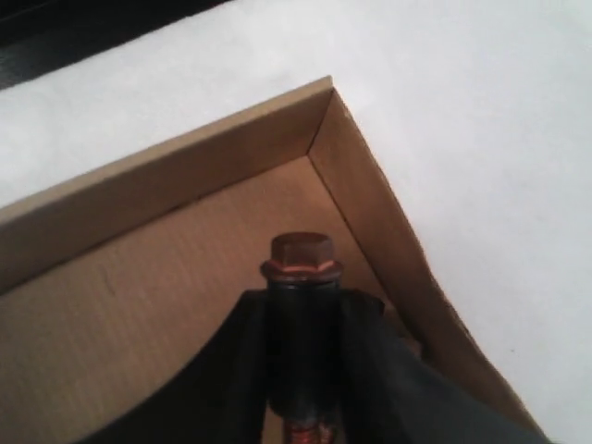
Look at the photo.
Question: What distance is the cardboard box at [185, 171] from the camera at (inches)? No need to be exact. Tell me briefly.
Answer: From where the picture was taken, the cardboard box at [185, 171] is about 5 inches away.

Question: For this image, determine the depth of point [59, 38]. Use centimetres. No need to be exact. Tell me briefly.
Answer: The range from the camera to point [59, 38] is 18 centimetres.

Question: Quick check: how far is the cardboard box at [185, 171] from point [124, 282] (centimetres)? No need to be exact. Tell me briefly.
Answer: The Euclidean distance from the cardboard box at [185, 171] to point [124, 282] measures 5 centimetres.

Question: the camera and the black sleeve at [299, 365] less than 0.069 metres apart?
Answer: Nope

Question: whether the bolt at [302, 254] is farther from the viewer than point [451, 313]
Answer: Nope

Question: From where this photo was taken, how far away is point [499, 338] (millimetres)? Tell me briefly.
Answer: The depth of point [499, 338] is 178 millimetres.

